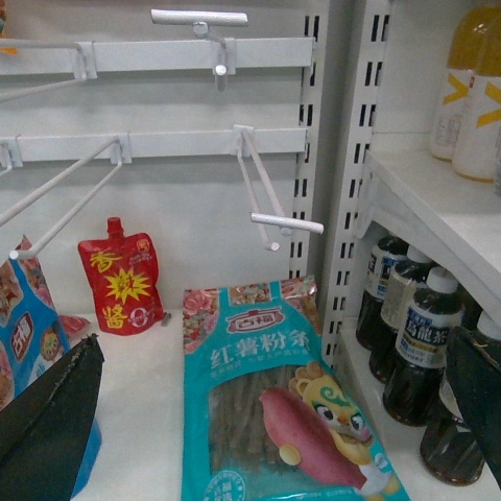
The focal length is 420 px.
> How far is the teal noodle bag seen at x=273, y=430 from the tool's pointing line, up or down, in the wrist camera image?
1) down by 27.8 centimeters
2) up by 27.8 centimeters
1)
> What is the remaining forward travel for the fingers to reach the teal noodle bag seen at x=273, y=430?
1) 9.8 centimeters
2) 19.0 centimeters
2)
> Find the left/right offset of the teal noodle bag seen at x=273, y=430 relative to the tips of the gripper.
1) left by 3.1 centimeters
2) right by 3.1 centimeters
2)
